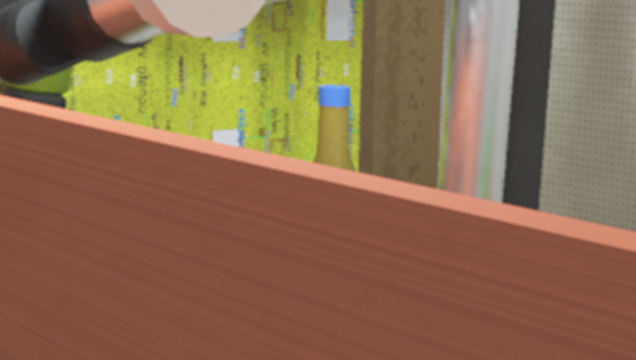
the spot at (591, 12) z distance from camera:
5.4ft.
camera range to the spot at (550, 23):
4.1ft.
the spot at (471, 21) depth (from camera):
3.6ft.
camera-to-spot at (551, 89) distance:
5.6ft.
the spot at (400, 323) range from camera:
1.3ft.
